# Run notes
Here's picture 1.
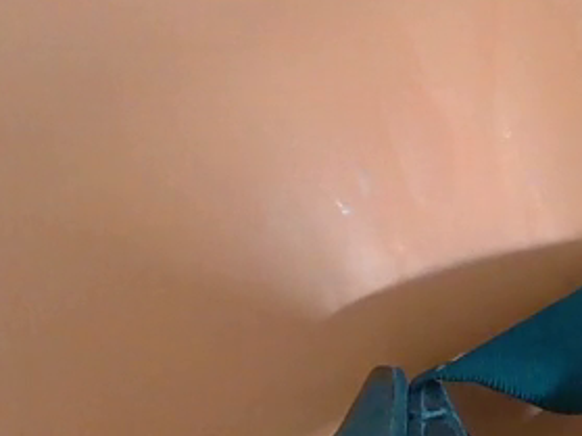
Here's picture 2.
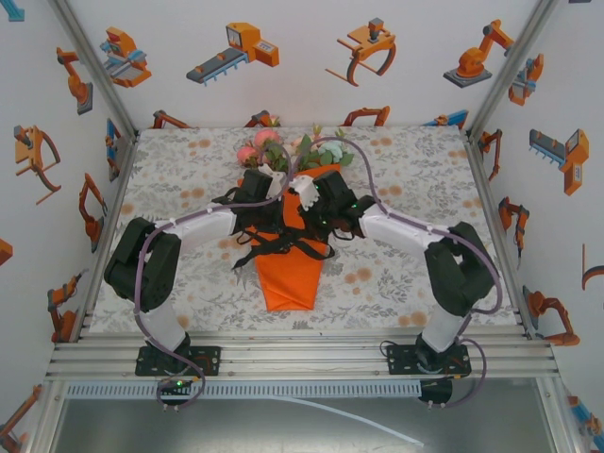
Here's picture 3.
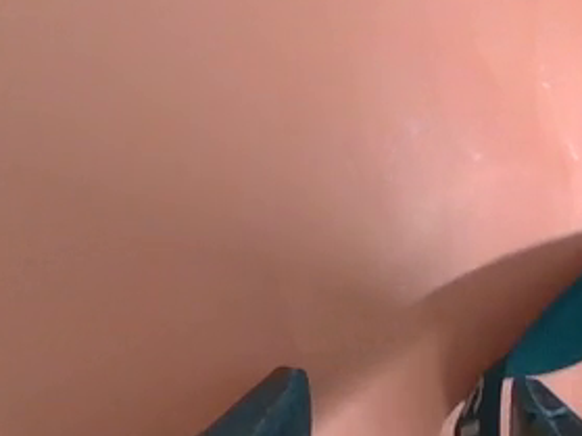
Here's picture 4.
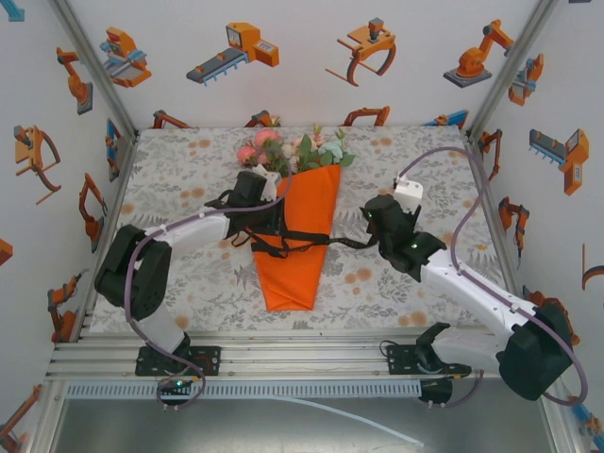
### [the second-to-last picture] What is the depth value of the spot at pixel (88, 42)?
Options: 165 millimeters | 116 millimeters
165 millimeters

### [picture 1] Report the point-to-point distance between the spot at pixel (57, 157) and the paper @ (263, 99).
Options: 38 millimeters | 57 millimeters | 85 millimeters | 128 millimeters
38 millimeters

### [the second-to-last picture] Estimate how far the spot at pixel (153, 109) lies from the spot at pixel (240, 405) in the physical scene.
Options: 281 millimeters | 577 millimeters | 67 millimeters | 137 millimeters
67 millimeters

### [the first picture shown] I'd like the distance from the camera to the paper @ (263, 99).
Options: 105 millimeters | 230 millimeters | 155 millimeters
155 millimeters

